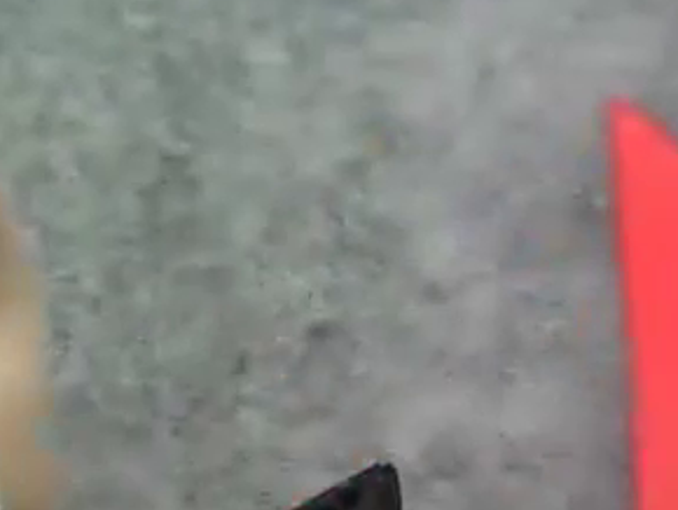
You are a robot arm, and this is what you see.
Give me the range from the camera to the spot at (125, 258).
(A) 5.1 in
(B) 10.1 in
A

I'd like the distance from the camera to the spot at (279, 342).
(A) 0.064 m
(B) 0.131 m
B

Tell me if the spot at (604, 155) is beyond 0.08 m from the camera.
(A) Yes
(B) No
A

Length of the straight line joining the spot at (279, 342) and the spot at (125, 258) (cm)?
2.0 cm

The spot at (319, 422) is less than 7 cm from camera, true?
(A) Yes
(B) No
B

